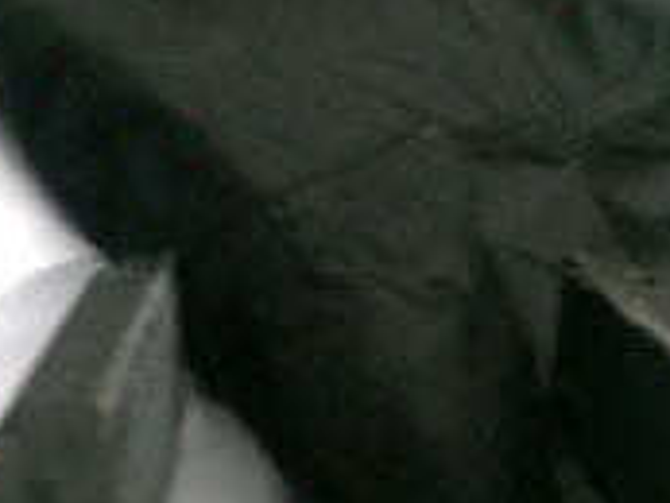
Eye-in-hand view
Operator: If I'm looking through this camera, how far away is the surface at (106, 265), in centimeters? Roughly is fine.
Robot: 10 cm
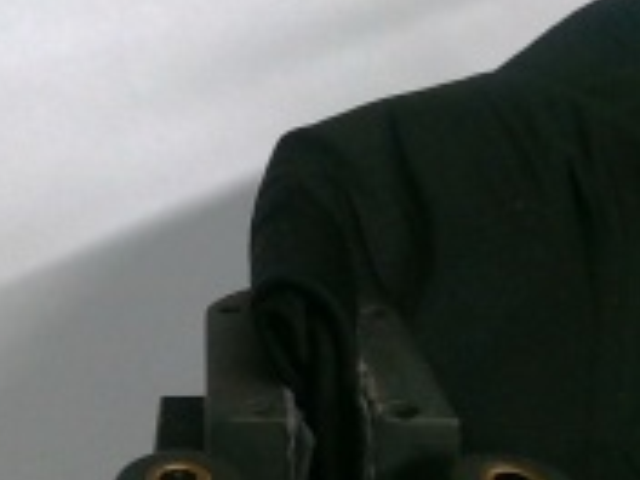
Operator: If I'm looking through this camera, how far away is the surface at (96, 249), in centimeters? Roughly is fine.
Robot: 19 cm
